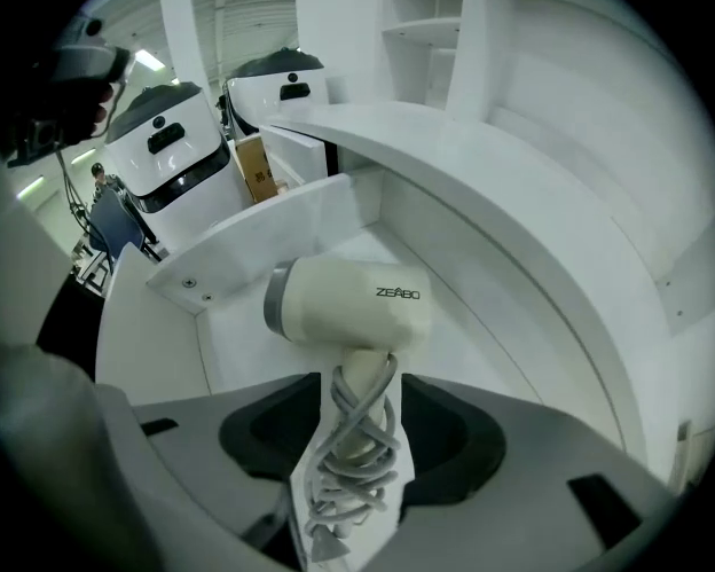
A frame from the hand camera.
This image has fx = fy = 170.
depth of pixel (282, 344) 6.2 in
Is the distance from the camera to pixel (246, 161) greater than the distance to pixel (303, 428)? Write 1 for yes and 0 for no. 1
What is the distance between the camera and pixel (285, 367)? 5.8 in
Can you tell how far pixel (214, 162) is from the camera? 21.7 in
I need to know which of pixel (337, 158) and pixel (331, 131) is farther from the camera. pixel (337, 158)
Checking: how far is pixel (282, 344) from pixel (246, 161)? 30.7 in
